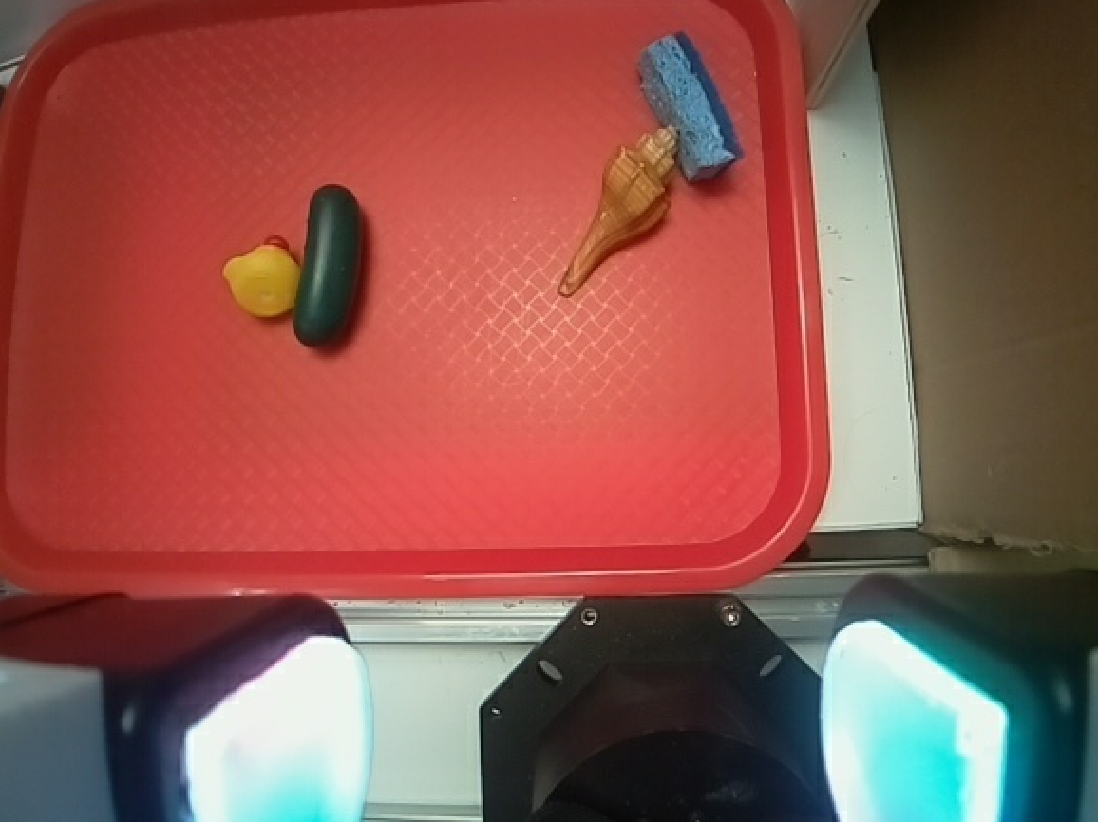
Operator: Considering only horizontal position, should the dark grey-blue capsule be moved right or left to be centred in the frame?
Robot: Right
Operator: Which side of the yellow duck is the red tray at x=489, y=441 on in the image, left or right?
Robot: Right
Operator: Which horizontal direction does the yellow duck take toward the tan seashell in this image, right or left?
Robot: Right
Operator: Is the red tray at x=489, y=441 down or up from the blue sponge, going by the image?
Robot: Down
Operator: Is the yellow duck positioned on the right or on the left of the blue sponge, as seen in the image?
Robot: Left
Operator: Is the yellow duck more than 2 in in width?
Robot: No
